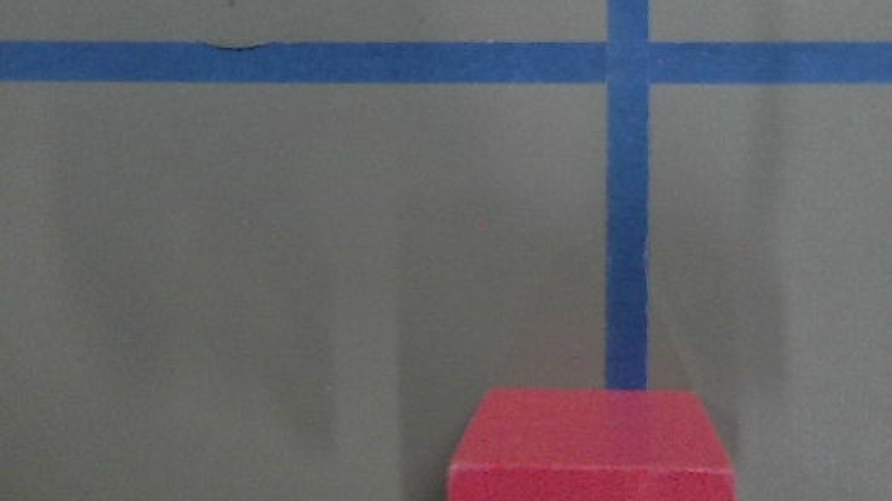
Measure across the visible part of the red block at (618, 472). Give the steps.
Physical size ≈ 4.8 cm
Endpoints: (449, 472), (732, 472)
Size in the image = 732 - 449 = 283 px
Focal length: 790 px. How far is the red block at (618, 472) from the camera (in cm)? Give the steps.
Depth = focal length · physical size / size in the image = 790 · 4.8 / 283 = 13.4 cm
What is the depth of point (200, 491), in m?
0.192
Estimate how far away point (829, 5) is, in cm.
18.8
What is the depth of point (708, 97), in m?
0.188
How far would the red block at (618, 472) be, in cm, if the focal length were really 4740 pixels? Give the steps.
Depth = focal length · physical size / size in the image = 4740 · 4.8 / 283 = 80.4 cm
